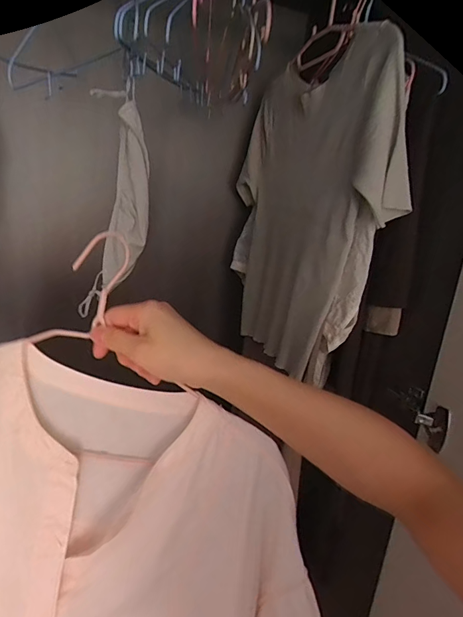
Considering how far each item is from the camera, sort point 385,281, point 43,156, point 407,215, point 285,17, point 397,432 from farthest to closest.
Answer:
point 43,156 > point 285,17 > point 385,281 > point 407,215 > point 397,432

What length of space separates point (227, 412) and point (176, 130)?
716 mm

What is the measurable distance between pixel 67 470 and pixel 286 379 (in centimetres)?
22.3

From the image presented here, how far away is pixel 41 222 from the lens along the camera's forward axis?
0.90m

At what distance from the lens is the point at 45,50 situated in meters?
0.80

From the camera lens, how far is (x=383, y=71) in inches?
21.41

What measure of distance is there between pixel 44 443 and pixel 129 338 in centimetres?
12.8

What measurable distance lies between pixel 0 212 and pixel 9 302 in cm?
20.6

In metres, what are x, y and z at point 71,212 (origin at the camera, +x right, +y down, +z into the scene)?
(-0.370, -0.222, 0.923)

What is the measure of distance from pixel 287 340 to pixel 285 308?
6.0 centimetres

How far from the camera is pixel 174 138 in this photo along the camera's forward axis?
898 mm

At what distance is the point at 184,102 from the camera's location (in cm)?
84.7

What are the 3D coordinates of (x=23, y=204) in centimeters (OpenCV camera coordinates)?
(-45.6, -22.9, 87.5)

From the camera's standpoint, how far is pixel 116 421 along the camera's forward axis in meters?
0.40

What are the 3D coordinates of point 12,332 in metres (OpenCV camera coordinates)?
(-0.525, 0.058, 0.957)

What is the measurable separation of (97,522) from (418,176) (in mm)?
608

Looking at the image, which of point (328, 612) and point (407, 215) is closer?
point (407, 215)

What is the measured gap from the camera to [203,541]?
387 millimetres

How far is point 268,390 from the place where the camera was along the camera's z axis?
0.36 meters

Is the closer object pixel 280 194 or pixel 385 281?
pixel 385 281

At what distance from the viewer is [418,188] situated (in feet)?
1.88

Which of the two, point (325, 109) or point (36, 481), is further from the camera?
point (325, 109)

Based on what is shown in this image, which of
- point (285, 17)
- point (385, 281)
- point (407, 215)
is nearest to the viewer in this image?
point (407, 215)
